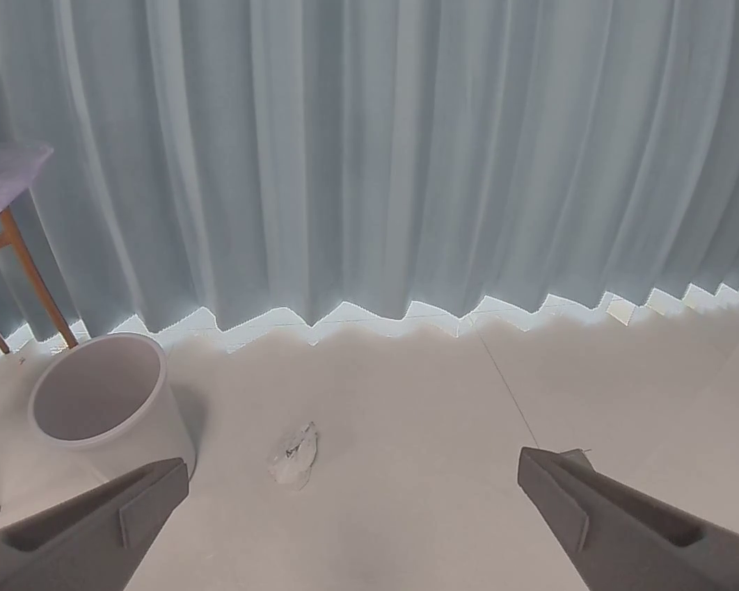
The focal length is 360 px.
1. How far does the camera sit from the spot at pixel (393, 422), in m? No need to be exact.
0.68 m
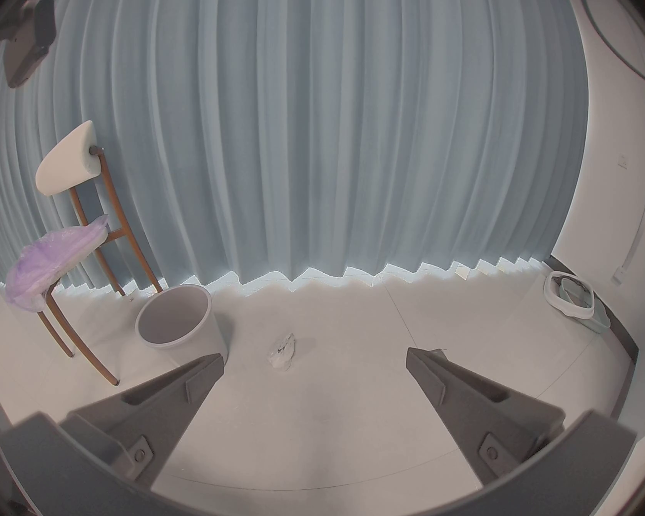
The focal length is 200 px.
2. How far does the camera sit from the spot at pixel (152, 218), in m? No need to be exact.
0.63 m
